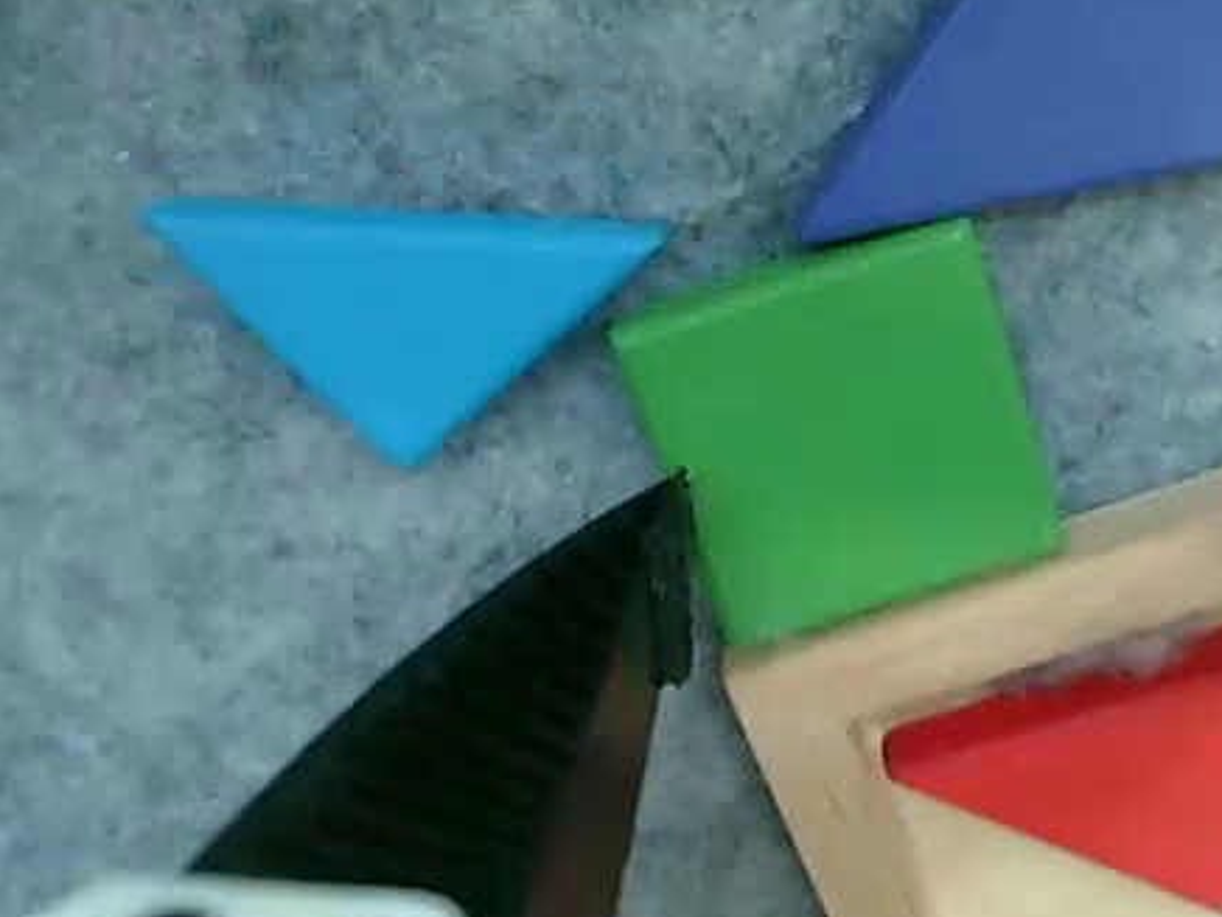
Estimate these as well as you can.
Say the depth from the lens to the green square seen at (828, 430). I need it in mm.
122 millimeters

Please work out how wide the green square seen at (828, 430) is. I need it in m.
0.033 meters

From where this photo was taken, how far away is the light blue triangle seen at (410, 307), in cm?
11.7 centimeters

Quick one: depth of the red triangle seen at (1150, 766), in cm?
13.1 centimeters

